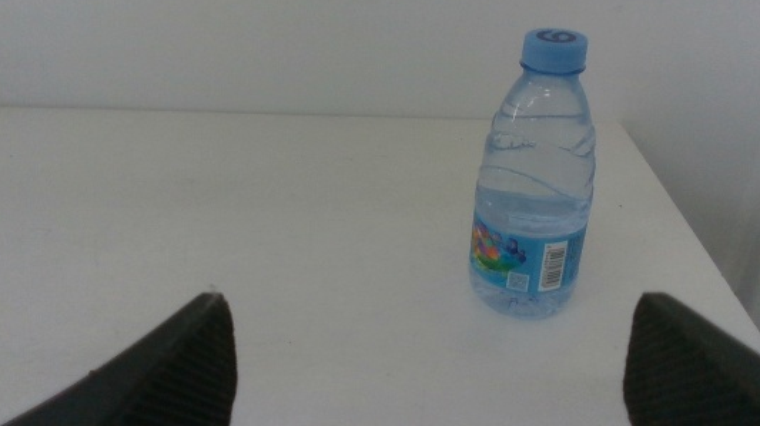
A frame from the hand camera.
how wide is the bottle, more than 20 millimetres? Yes.
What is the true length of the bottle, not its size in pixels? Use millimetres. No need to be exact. 161 millimetres.
